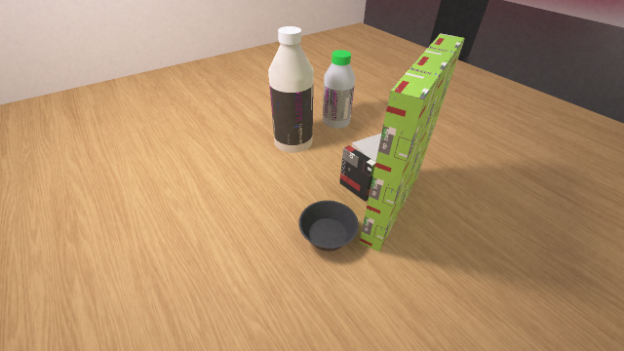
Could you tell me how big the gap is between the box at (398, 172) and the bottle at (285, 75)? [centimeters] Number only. 14.7
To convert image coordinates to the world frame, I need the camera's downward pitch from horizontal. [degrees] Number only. 43
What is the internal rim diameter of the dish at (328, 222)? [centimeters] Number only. 6.5
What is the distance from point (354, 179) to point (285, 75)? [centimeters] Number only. 16.6
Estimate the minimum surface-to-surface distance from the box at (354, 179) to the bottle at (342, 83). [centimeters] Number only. 13.4
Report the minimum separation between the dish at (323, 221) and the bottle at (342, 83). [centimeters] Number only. 19.7
